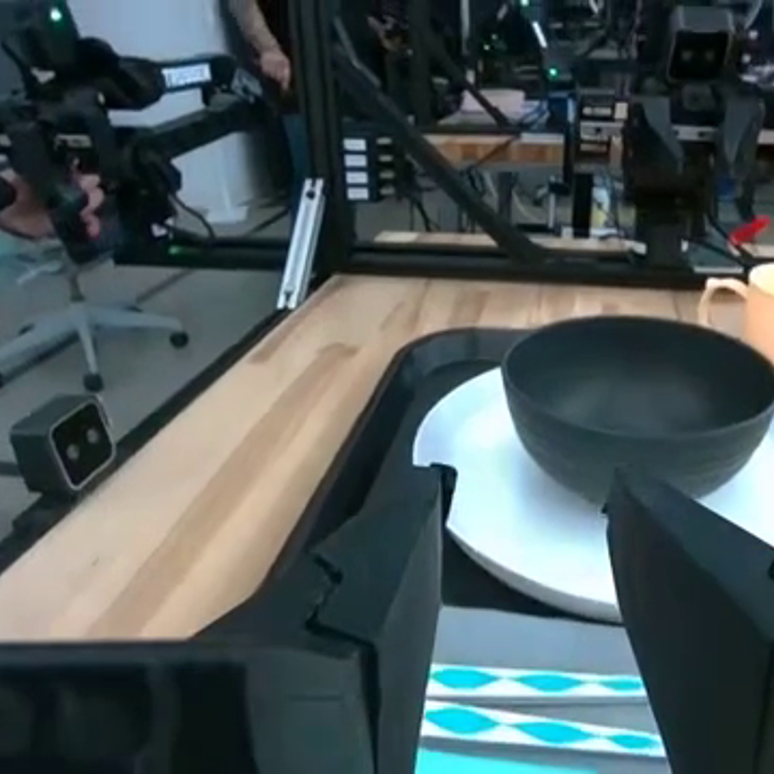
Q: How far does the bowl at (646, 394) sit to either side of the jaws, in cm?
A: About 9.5 centimetres right.
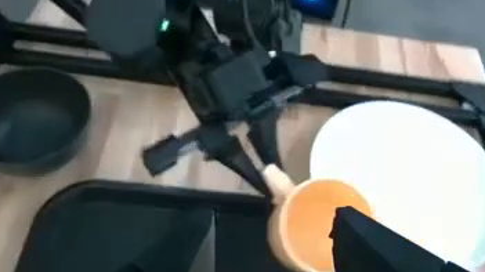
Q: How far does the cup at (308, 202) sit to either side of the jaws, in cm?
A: About 4.8 centimetres right.
